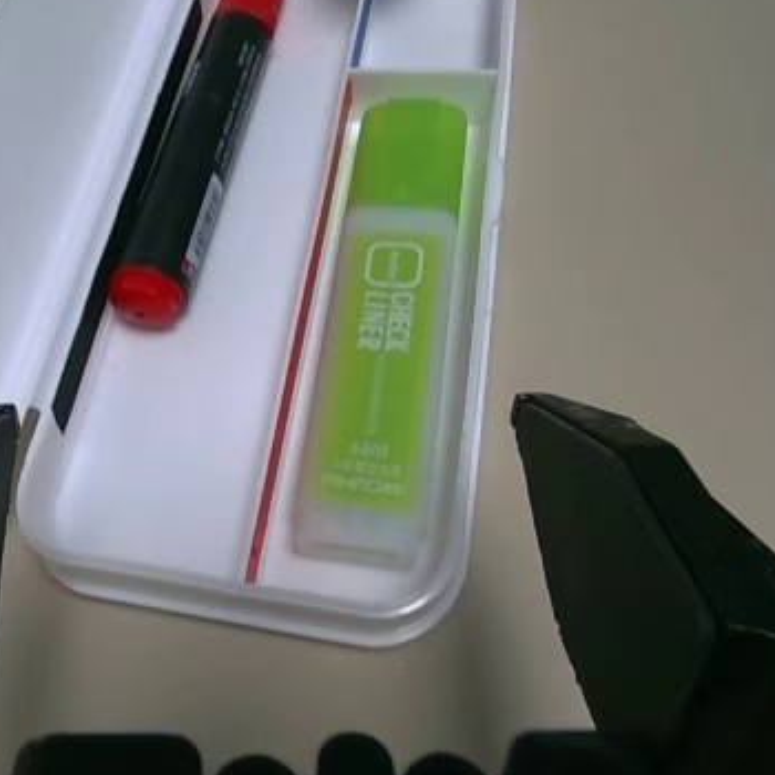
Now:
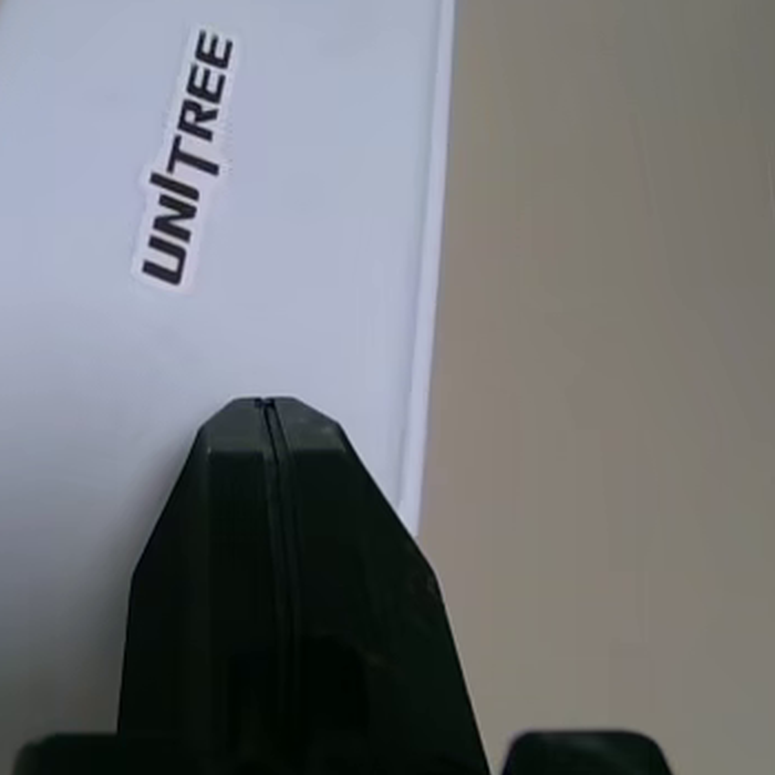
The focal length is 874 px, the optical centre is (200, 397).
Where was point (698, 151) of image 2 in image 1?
[753, 100]
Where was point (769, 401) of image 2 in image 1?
out of view
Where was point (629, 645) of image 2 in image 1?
hidden
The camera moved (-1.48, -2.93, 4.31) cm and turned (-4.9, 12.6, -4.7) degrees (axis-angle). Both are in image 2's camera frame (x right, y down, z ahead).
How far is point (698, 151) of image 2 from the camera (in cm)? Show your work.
Same point in image 1: (753, 100)
Lens distortion: small
Without the rotation = (753, 100) rotated by (4.9, -12.6, 4.7) degrees = (548, 87)
Disparity in x = 548 - 698 = -150 px
Pixels from centre = 548 - 200 = 348 px
Depth = (focal length * move right - pixels from centre * move ahead) / disparity = (874 * (-1.48) - 348 * 4.31) / (-150) = (-1293.52 - 1499.88) / (-150) = -2793.4 / (-150) = 18.6 cm
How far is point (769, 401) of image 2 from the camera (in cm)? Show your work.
Same point in image 1: out of view, so can't triangulate
Estimated depth ≈ 16.2 cm
